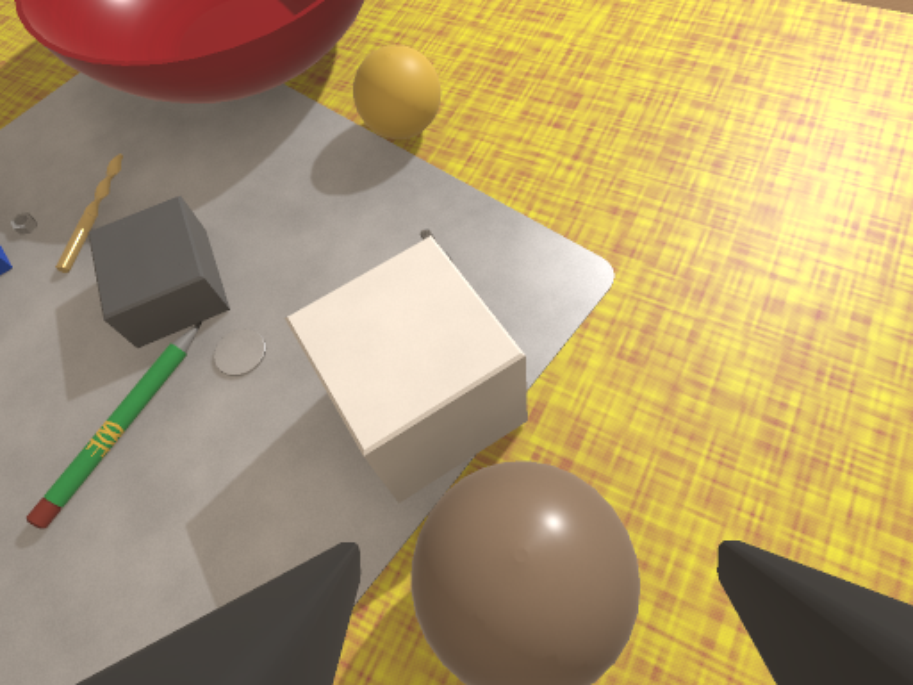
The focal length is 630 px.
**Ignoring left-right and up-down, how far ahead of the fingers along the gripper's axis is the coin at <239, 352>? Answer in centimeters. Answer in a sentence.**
Looking down the gripper's axis, the fingertips are behind the coin at <239, 352> by 15.5 centimeters.

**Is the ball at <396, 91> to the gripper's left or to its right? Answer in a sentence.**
To center on the ball at <396, 91>, the arm must translate left.

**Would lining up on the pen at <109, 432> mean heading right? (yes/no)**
no

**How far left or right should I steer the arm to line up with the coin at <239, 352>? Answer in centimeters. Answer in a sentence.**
For the fingers to line up with the coin at <239, 352>, the hand should shift 11.3 centimeters left.

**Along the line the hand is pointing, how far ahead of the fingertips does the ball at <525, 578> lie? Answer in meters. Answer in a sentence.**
Measured along the approach axis, the fingertips are short of the ball at <525, 578> by 0.037 meters.

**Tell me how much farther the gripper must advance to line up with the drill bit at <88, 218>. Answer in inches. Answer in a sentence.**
The forward offset of the drill bit at <88, 218> from the gripper's fingertips along the gripper's axis is 8.1 inches.

